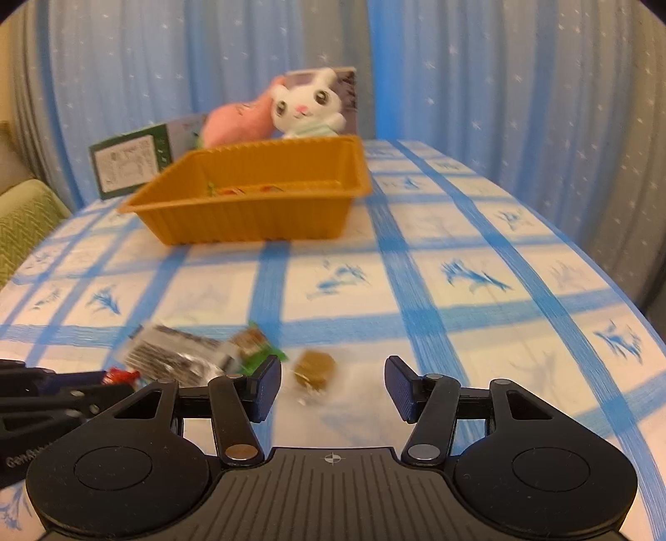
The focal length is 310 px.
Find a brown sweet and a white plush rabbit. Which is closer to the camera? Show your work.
Brown sweet: at (315, 367), depth: about 18.5 cm
White plush rabbit: at (306, 110), depth: about 47.1 cm
Compare the depths: 18.5 < 47.1
Closer to the camera: brown sweet
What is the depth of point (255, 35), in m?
0.65
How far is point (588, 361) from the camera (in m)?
0.17
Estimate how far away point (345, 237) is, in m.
0.33
